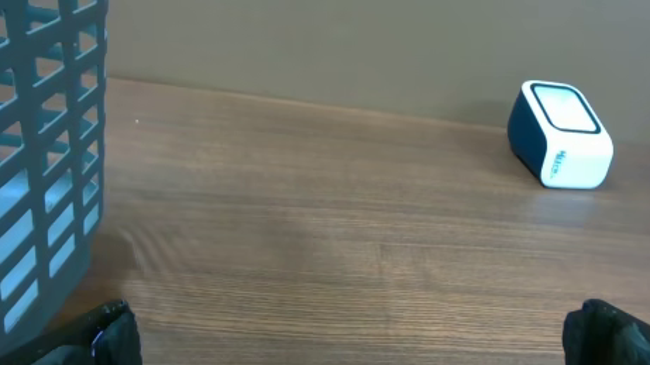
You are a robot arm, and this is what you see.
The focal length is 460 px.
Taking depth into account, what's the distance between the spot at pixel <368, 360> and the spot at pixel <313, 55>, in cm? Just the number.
41

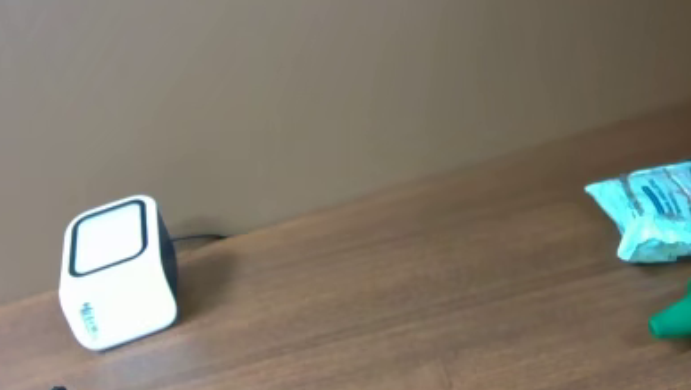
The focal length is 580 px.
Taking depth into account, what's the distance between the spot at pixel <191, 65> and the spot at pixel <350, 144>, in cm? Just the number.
18

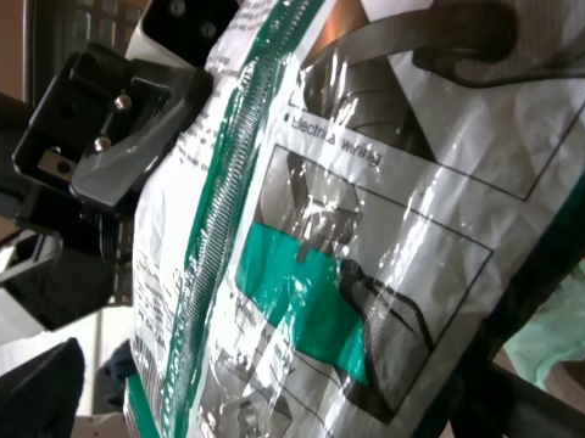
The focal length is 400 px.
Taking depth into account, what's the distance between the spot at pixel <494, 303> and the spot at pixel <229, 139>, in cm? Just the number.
7

